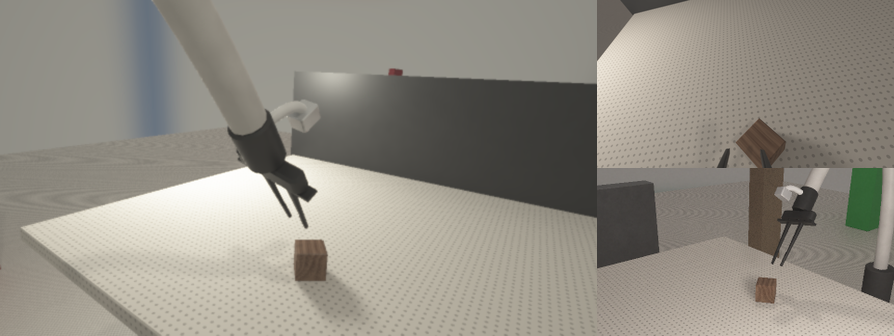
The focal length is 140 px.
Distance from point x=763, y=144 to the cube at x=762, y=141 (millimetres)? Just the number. 5
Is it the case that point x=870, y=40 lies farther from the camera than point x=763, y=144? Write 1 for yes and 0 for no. 1
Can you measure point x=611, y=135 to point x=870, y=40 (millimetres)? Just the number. 617
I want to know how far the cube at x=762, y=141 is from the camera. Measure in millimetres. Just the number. 199
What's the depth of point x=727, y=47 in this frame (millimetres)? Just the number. 416
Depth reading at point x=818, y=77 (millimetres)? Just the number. 301
